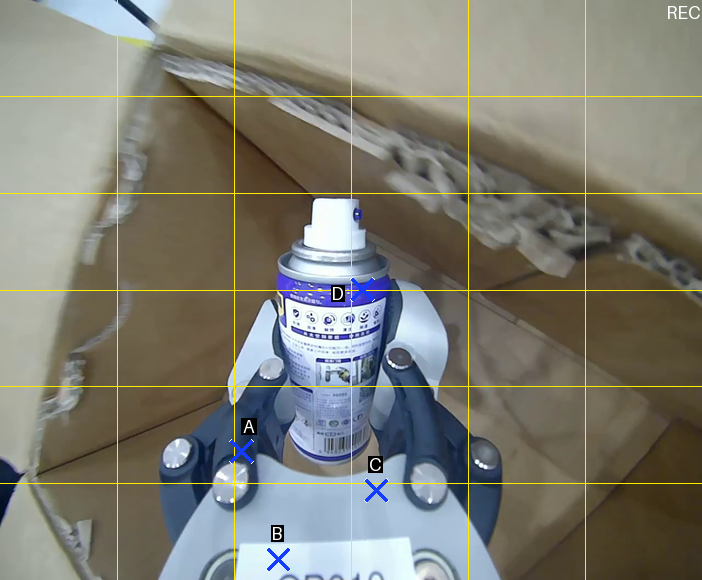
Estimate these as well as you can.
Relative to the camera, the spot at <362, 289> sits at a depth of 3.9 in.
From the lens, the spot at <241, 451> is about 2.7 in away.
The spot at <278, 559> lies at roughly 2.1 in from the camera.
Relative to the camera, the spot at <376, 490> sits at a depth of 2.5 in.
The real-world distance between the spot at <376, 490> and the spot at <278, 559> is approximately 1.0 in.
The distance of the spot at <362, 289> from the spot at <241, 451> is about 2.4 in.
